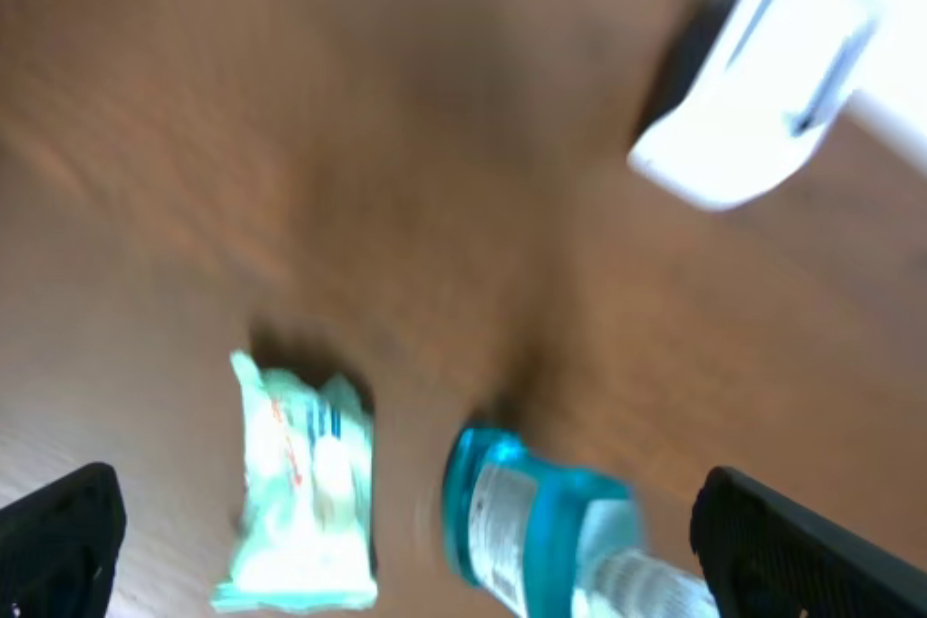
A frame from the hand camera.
Lateral shift needed to align the end effector with the blue bottle at <539, 518> (m)? Roughly is fine.
Answer: 0.06 to the right
Would the hand remain short of the blue bottle at <539, 518> following a 0.069 m forward move along its axis?
Answer: Yes.
How far should the fingers shift up or down, in the wrist frame, to be in line with the blue bottle at <539, 518> (m)? Roughly is fine.
Answer: 0.12 down
